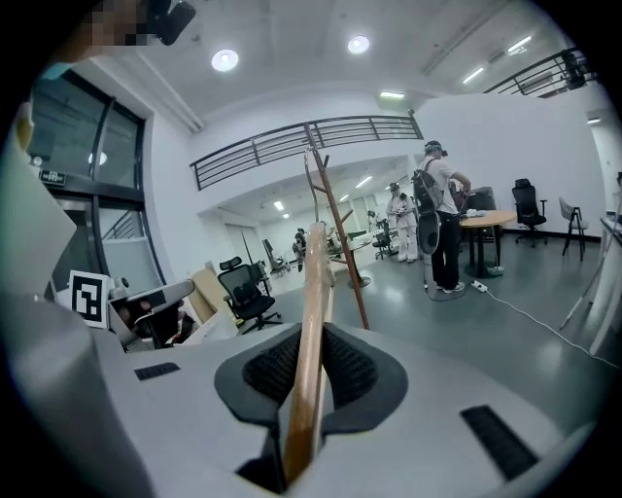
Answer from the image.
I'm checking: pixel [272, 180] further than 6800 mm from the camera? Nope.
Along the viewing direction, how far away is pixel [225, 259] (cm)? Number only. 373.9
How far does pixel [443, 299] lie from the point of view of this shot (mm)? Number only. 1395
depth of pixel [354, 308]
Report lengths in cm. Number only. 198.6
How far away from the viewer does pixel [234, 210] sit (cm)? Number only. 464.9
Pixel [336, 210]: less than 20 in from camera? Nope.
